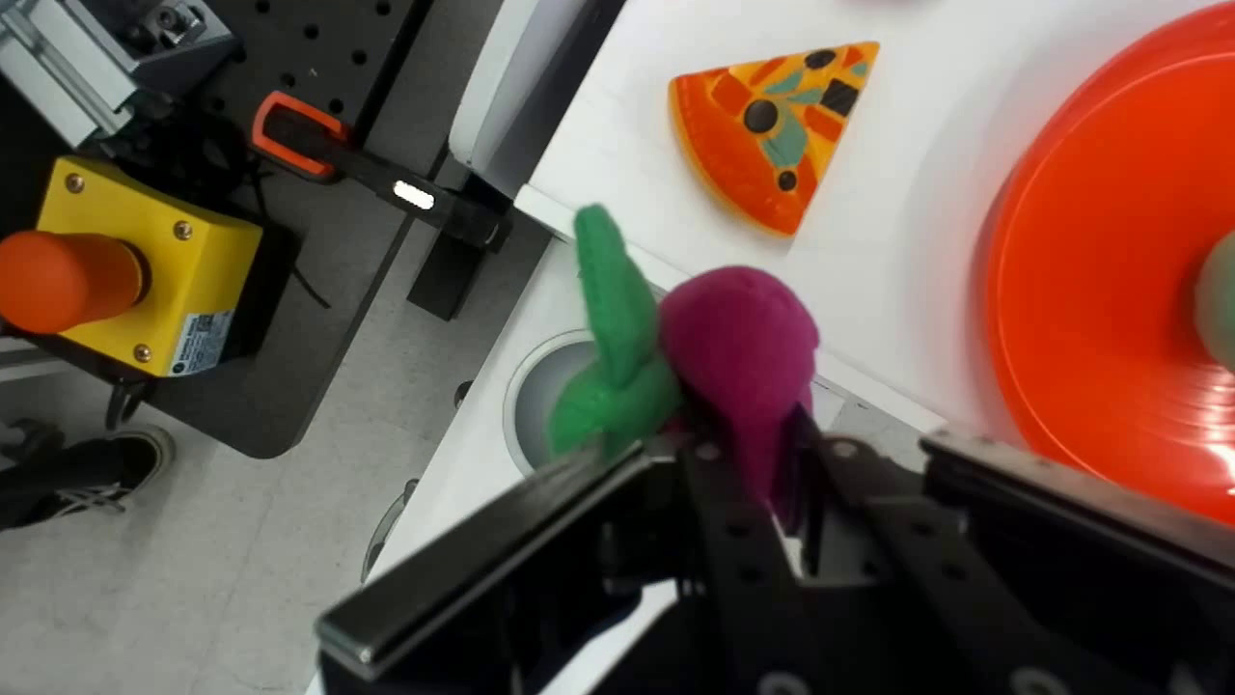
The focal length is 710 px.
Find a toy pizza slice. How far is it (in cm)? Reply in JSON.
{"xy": [760, 112], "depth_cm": 23.1}
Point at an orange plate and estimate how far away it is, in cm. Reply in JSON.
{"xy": [1116, 206], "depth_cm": 23.6}
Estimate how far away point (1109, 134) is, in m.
0.230
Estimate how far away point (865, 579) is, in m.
0.102
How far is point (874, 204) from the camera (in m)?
0.250
